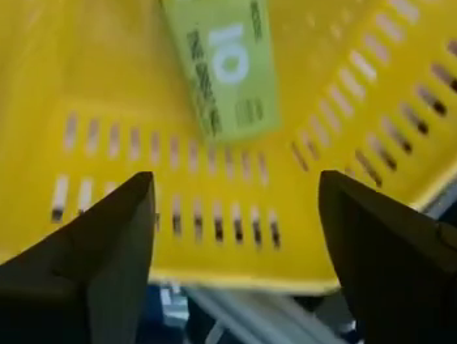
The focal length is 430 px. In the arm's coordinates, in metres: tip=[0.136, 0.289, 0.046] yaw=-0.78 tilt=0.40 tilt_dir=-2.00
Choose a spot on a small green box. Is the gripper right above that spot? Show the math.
Small green box: at (220, 56)
Going straight down, the gripper lands at: (220, 90)
Gap right in the picture: about -0.001 m
Gap up in the picture: about 0.012 m
Picture right, in the arm's axes = (cos(yaw), sin(yaw)) = (cos(-0.78), sin(-0.78)) = (0.711, -0.703)
Picture up, in the arm's axes = (-sin(yaw), cos(yaw)) = (0.703, 0.711)
Move = gap right * picture right + gap up * picture up = -0.001 * (0.711, -0.703) + 0.012 * (0.703, 0.711) = (0.008, 0.009) m
Goal = tip + move = (0.136, 0.289) + (0.008, 0.009) = (0.144, 0.298) m
Length of the move = sqrt(0.008^2 + 0.009^2) = 0.012 m
Lined up (within 0.02 m)? 0.012 < 0.02, so yes
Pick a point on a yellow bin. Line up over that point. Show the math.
Yellow bin: at (406, 86)
Going straight down, the gripper lands at: (220, 90)
Gap right in the picture: about 0.052 m
Gap up in the picture: about 0.012 m
Picture right, in the arm's axes = (cos(yaw), sin(yaw)) = (cos(-0.78), sin(-0.78)) = (0.711, -0.703)
Picture up, in the arm's axes = (-sin(yaw), cos(yaw)) = (0.703, 0.711)
Move = gap right * picture right + gap up * picture up = 0.052 * (0.711, -0.703) + 0.012 * (0.703, 0.711) = (0.045, -0.028) m
Goal = tip + move = (0.136, 0.289) + (0.045, -0.028) = (0.181, 0.261) m
Length of the move = sqrt(0.045^2 + (-0.028)^2) = 0.053 m
Already lined up (within 0.02 m)? 0.053 >= 0.02, so no
